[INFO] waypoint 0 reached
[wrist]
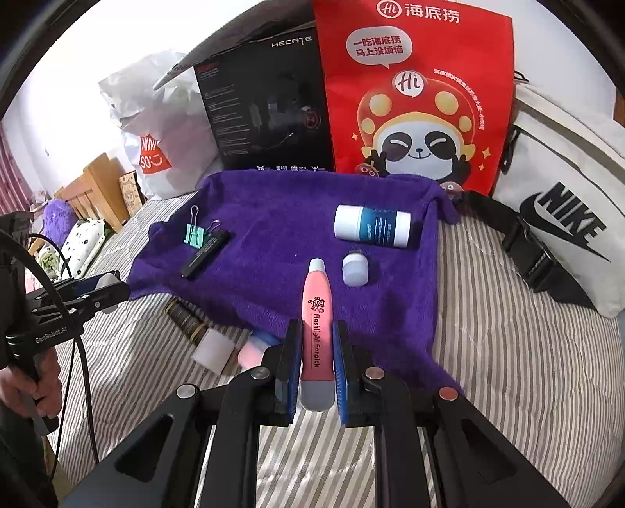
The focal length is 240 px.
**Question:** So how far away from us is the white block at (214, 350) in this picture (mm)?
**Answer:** 171

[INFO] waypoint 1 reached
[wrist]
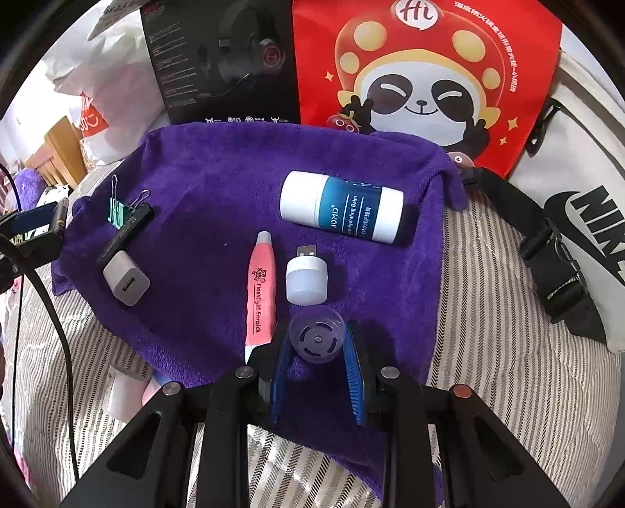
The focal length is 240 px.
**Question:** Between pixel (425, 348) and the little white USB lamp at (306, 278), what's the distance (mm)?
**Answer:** 68

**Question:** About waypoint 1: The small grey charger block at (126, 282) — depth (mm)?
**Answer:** 125

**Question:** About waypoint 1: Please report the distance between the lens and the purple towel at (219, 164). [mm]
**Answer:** 212

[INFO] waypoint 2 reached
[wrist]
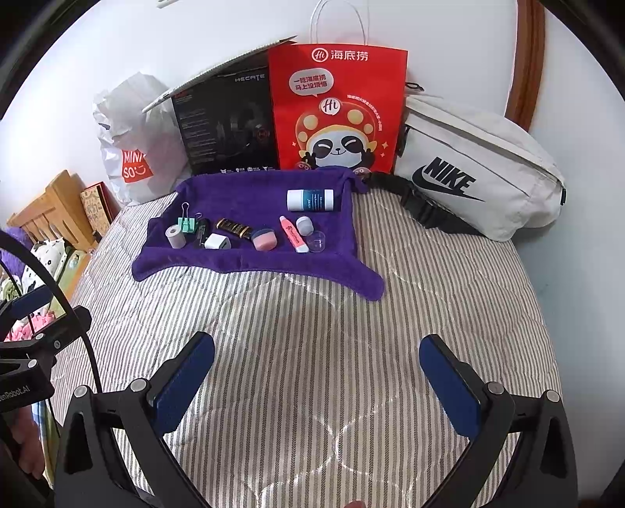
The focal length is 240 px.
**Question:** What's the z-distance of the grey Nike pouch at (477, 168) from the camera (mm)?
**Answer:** 303

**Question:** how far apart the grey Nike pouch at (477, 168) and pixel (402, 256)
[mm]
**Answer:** 199

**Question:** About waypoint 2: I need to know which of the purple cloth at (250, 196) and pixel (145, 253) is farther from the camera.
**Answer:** purple cloth at (250, 196)

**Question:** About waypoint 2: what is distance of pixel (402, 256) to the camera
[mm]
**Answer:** 338

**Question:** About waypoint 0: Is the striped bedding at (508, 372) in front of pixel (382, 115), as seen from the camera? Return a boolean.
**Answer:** True

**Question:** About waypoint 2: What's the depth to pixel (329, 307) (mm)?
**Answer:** 293

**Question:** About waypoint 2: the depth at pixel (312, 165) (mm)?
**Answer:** 435

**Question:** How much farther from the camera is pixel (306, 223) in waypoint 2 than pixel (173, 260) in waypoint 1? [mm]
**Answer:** 191

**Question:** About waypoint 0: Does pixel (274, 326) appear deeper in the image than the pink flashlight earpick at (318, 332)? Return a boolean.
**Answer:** True

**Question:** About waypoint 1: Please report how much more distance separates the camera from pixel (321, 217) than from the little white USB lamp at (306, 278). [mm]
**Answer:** 20

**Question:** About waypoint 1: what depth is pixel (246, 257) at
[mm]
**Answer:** 155

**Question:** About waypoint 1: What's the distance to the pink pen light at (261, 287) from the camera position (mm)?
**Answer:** 131

